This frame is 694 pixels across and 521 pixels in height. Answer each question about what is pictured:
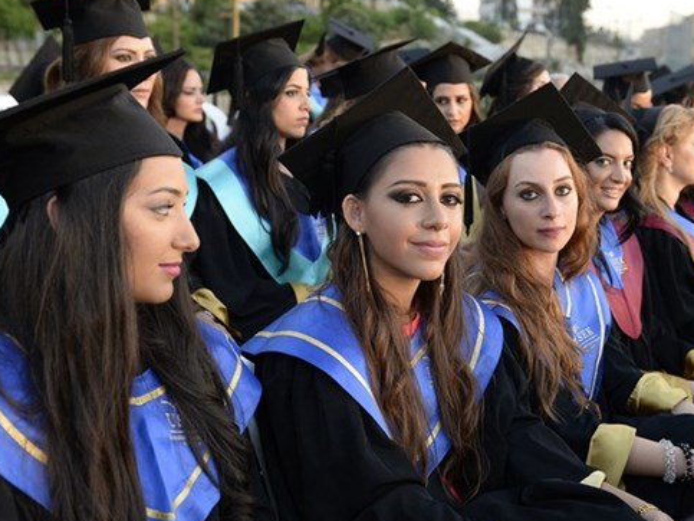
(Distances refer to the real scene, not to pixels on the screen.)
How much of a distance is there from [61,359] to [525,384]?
1377mm

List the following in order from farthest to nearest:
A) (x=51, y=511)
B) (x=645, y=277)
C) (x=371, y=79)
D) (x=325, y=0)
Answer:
(x=325, y=0)
(x=371, y=79)
(x=645, y=277)
(x=51, y=511)

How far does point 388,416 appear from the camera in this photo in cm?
231

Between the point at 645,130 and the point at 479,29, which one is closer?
the point at 645,130

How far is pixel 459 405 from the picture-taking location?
2.45 metres

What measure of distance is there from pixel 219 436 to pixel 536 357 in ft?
3.75

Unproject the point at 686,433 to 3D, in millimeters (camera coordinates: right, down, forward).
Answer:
(1147, 587, 2933)

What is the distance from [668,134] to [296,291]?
1927 mm

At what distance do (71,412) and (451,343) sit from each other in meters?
1.08

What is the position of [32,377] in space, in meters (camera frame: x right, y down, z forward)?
(-0.62, 0.23, 1.82)

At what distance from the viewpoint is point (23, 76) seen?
542 centimetres

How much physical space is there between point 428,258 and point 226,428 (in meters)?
0.69

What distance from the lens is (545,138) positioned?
3.04m

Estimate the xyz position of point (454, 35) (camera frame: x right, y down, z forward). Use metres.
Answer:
(6.80, -14.19, 55.96)

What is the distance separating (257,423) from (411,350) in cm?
46

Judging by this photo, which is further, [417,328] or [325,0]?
[325,0]

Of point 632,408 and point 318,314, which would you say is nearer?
point 318,314

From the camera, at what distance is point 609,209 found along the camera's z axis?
3.67 metres

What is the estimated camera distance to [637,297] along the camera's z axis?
12.3 feet

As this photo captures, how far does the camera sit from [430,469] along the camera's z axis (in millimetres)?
2381

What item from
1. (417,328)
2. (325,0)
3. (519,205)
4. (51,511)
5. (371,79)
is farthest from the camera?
(325,0)

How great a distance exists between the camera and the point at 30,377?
5.97ft

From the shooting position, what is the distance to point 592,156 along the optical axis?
130 inches
